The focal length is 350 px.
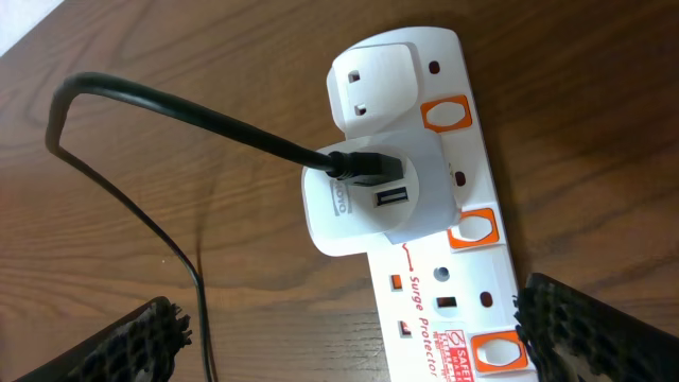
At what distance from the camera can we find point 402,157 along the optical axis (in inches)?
5.30

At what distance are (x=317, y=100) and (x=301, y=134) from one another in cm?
2.4

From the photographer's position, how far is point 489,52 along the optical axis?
0.571 feet

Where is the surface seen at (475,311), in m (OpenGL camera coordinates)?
(0.062, -0.054, -0.152)

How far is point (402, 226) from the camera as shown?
13.5 cm

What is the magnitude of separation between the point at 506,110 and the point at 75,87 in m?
0.172

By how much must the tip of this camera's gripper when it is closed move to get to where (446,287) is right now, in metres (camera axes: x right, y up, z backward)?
(0.050, -0.010, -0.062)

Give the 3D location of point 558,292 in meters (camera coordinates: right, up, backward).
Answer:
(0.051, -0.024, -0.078)

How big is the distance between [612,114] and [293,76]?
0.578 ft

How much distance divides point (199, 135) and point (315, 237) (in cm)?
16.6

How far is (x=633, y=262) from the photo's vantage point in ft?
0.474

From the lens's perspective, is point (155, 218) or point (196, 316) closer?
point (196, 316)

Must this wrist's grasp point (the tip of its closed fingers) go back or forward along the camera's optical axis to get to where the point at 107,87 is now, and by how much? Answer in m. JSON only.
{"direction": "back", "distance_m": 0.018}

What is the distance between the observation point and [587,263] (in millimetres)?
152

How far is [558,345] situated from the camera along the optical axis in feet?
0.262

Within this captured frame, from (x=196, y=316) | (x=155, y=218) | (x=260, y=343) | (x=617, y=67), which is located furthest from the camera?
(x=155, y=218)

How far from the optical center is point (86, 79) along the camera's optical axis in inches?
3.11

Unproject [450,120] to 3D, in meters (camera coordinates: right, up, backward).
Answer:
(0.054, 0.032, -0.161)

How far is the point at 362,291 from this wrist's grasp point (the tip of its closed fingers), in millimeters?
113

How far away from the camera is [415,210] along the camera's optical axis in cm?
13.2

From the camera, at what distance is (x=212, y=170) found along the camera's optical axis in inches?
10.47

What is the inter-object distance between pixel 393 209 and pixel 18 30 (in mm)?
555

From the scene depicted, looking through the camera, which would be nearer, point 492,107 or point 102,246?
point 492,107

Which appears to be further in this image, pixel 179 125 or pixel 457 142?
pixel 179 125

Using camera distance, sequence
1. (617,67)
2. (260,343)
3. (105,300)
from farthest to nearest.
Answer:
(105,300), (260,343), (617,67)

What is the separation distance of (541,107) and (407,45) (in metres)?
0.071

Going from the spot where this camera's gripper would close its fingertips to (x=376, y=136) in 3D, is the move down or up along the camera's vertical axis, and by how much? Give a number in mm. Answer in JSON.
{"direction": "up", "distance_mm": 57}
